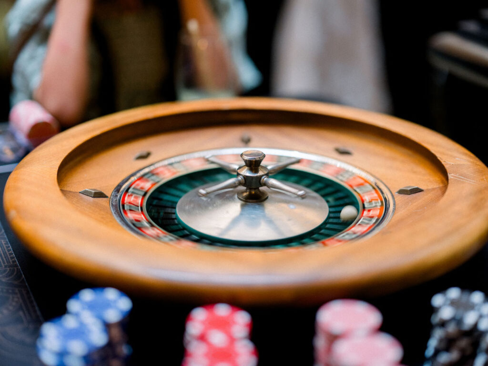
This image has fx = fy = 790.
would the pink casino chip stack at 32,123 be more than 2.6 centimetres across Yes.
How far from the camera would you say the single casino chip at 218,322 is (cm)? 51.3
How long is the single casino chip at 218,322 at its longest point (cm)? 4.3
